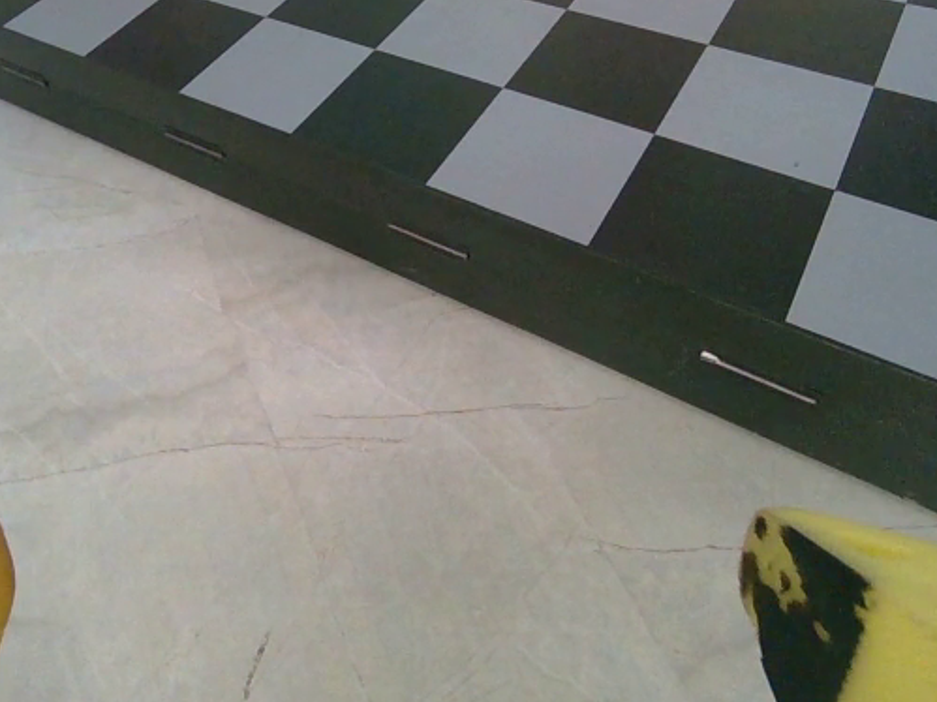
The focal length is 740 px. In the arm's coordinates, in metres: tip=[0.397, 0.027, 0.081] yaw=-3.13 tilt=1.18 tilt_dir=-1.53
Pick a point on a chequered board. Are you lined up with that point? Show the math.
Chequered board: at (524, 66)
Spot straight below the gripper: (403, 680)
Offset right in the image ≈ 0.040 m
Offset up in the image ≈ 0.137 m
Image right, in the arm's axes = (cos(yaw), sin(yaw)) = (cos(-3.13), sin(-3.13)) = (-1.000, -0.012)
Image up, in the arm's axes = (-sin(yaw), cos(yaw)) = (0.012, -1.000)
Move = offset right × image right + offset up × image up = 0.040 × (-1.000, -0.012) + 0.137 × (0.012, -1.000) = (-0.038, -0.137) m
Goal = tip + move = (0.397, 0.027) + (-0.038, -0.137) = (0.359, -0.110) m
Length of the move = √((-0.038)² + (-0.137)²) = 0.142 m
Lined up (within 0.02 m)? 0.142 ≥ 0.02, so no
